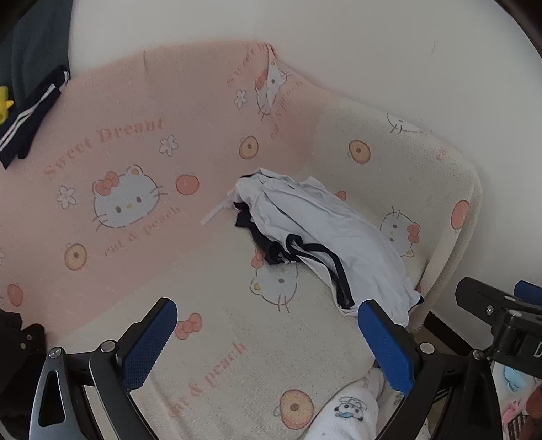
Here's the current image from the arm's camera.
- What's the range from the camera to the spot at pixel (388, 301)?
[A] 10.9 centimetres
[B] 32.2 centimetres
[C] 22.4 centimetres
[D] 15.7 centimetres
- B
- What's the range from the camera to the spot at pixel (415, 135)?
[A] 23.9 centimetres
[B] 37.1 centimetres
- B
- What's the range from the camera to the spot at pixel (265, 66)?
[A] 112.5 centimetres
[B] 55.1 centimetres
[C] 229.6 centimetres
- B
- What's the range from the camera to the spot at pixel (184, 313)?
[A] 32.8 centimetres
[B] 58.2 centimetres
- A
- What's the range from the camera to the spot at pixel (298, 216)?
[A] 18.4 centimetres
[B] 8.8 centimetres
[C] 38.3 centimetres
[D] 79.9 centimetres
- C
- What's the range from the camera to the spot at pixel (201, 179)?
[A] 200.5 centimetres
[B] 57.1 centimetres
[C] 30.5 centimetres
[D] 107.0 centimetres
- B
